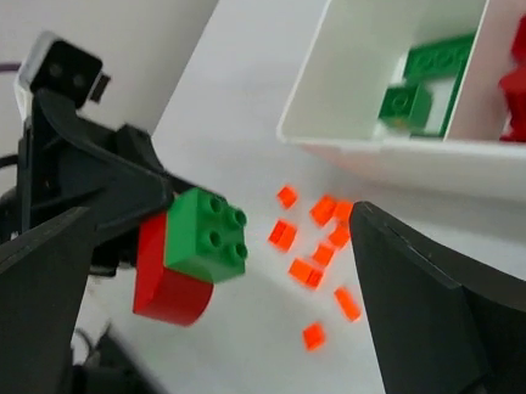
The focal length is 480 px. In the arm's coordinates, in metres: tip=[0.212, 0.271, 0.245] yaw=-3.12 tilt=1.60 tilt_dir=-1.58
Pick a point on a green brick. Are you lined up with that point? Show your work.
Green brick: at (205, 228)
Going straight down, the gripper lands at: (514, 374)
Gap right in the image ≈ -0.041 m
Gap up in the image ≈ 0.027 m
Image right, in the arm's axes = (cos(yaw), sin(yaw)) = (cos(-3.12), sin(-3.12)) = (-1.000, -0.022)
Image up, in the arm's axes = (-sin(yaw), cos(yaw)) = (0.022, -1.000)
Move = gap right · image right + gap up · image up = -0.041 · (-1.000, -0.022) + 0.027 · (0.022, -1.000) = (0.042, -0.026) m
Goal = tip + move = (0.212, 0.271) + (0.042, -0.026) = (0.254, 0.245) m
Length of the move = √(0.042² + (-0.026)²) = 0.049 m
Lined up (within 0.02 m)? 0.049 ≥ 0.02, so no
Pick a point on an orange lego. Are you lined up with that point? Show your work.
Orange lego: at (348, 305)
Going straight down, the gripper lands at: (514, 374)
Gap right in the image ≈ -0.093 m
Gap up in the image ≈ 0.068 m
Image right, in the arm's axes = (cos(yaw), sin(yaw)) = (cos(-3.12), sin(-3.12)) = (-1.000, -0.022)
Image up, in the arm's axes = (-sin(yaw), cos(yaw)) = (0.022, -1.000)
Move = gap right · image right + gap up · image up = -0.093 · (-1.000, -0.022) + 0.068 · (0.022, -1.000) = (0.094, -0.066) m
Goal = tip + move = (0.212, 0.271) + (0.094, -0.066) = (0.306, 0.205) m
Length of the move = √(0.094² + (-0.066)²) = 0.115 m
Lined up (within 0.02 m)? 0.115 ≥ 0.02, so no
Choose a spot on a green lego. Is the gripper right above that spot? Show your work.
Green lego: at (437, 60)
Going straight down, the gripper lands at: (514, 374)
Gap right in the image ≈ 0.037 m (as if seen from straight overhead; perspective puts the point's pixel left of the landing spot)
Gap up in the image ≈ 0.225 m
Image right, in the arm's axes = (cos(yaw), sin(yaw)) = (cos(-3.12), sin(-3.12)) = (-1.000, -0.022)
Image up, in the arm's axes = (-sin(yaw), cos(yaw)) = (0.022, -1.000)
Move = gap right · image right + gap up · image up = 0.037 · (-1.000, -0.022) + 0.225 · (0.022, -1.000) = (-0.032, -0.226) m
Goal = tip + move = (0.212, 0.271) + (-0.032, -0.226) = (0.180, 0.045) m
Length of the move = √((-0.032)² + (-0.226)²) = 0.228 m
Lined up (within 0.02 m)? 0.228 ≥ 0.02, so no
